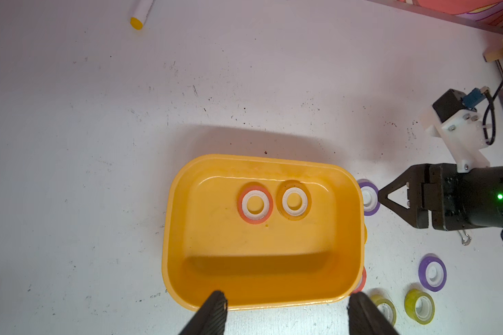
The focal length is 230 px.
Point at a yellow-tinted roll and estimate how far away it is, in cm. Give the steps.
Location: (418, 303)
Edge pixels: (404, 300), (434, 313)
Apparent span = sqrt((434 - 404)^2 + (313 - 300)^2) = 33 px
Actual span ≈ 5.1 cm
Distance from the camera = focal length * actual span / apparent span = 230 * 5.1 / 33 = 35.5 cm
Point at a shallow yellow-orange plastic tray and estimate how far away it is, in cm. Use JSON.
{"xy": [281, 261], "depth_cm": 33.9}
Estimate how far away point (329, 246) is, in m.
0.361
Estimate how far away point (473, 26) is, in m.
0.524
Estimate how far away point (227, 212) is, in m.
0.327
